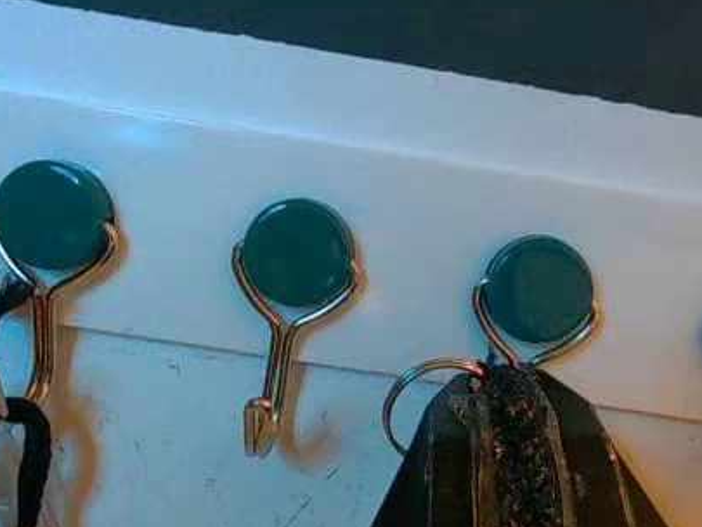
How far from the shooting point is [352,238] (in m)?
0.121

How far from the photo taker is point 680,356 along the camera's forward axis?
11.6cm

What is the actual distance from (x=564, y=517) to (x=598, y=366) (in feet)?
0.170

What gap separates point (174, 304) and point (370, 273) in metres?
0.034

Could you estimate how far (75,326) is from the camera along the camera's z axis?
0.415 feet

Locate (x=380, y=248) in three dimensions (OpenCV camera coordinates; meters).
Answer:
(0.005, -0.003, 0.121)

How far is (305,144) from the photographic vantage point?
0.400 ft

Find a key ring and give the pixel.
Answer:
(422, 392)

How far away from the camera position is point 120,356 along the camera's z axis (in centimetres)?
12.6

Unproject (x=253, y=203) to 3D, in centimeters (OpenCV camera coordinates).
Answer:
(-1.6, -1.0, 12.3)

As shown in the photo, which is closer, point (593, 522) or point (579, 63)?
point (593, 522)

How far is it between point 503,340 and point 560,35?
52 mm

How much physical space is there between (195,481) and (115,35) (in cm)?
7.8

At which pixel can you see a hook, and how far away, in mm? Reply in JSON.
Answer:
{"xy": [538, 305], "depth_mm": 116}

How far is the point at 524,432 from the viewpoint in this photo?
0.273 feet

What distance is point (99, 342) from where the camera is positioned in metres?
0.126

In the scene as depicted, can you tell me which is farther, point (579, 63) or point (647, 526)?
point (579, 63)

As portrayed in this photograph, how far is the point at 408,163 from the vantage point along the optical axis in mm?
120
